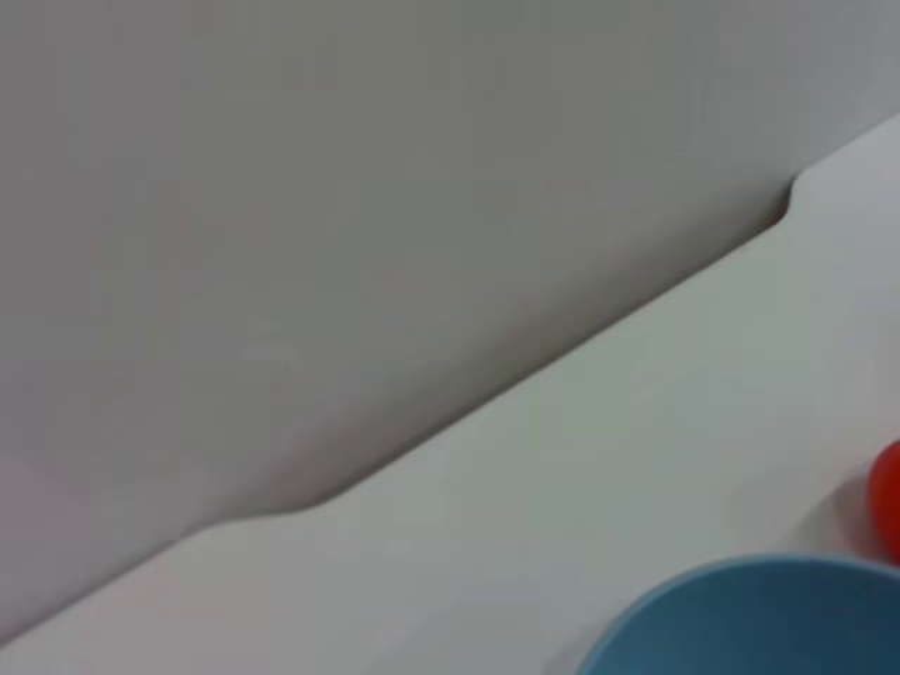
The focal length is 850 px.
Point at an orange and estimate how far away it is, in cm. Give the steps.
Pixel: (889, 501)
Opposite edges: (883, 450), (883, 550)
Size in the image = 550 − 450 = 100 px
Actual size ≈ 3.9 cm
Distance from the camera = focal length × actual size / size in the image = 850 × 3.9 / 100 = 33.1 cm
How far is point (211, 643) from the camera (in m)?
0.33
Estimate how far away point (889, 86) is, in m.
0.54
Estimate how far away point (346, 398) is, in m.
0.39
